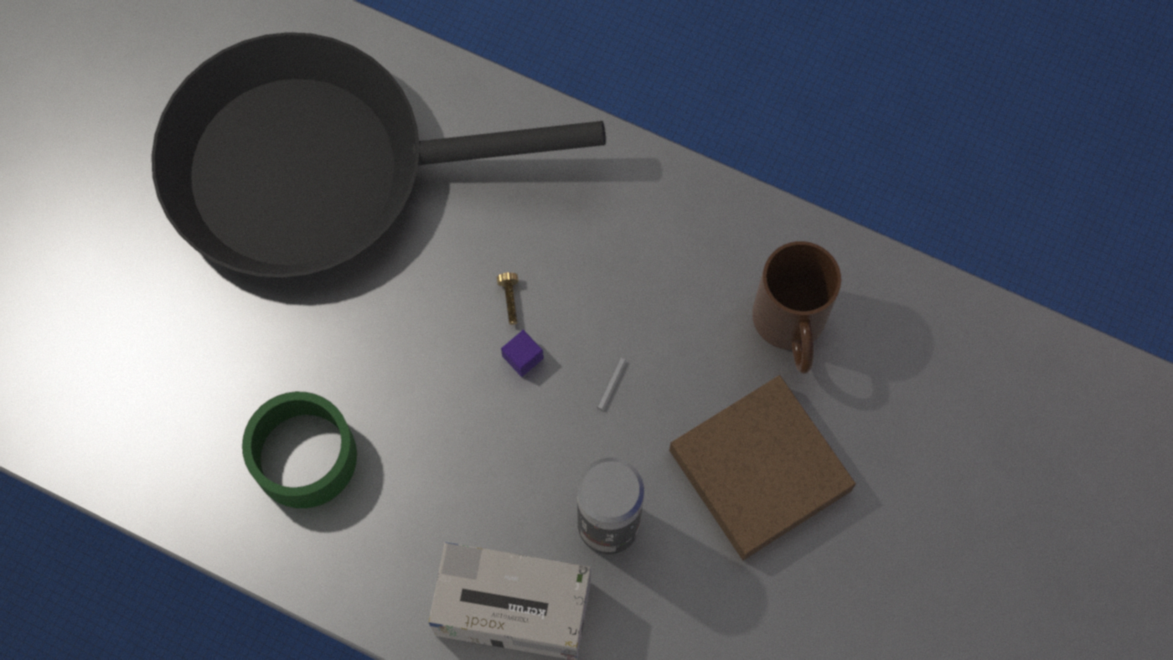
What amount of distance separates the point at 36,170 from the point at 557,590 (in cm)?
63.1

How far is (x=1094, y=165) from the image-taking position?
250.2 cm

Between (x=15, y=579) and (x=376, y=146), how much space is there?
1.047m

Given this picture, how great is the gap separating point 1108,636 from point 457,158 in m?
0.697

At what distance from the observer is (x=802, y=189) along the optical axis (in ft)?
8.167

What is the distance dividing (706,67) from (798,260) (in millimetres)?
1103

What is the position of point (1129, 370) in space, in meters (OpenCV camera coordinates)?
(0.481, 0.036, 1.527)

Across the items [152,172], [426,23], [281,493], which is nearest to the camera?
[281,493]

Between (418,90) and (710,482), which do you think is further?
(418,90)

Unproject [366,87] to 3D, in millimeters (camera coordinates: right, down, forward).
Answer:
(-203, -224, 1592)

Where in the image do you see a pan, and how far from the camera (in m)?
(303, 153), 1.587 m

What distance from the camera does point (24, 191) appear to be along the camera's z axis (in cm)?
158.0

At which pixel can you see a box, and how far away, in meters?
[762, 466], 1.468 meters

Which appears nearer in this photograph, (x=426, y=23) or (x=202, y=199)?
(x=202, y=199)

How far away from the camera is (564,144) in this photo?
1.525 metres

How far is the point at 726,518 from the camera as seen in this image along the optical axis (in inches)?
57.24

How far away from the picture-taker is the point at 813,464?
146.9 centimetres

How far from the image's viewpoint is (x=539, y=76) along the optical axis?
254.6 cm

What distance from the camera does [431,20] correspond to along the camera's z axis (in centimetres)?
257.5
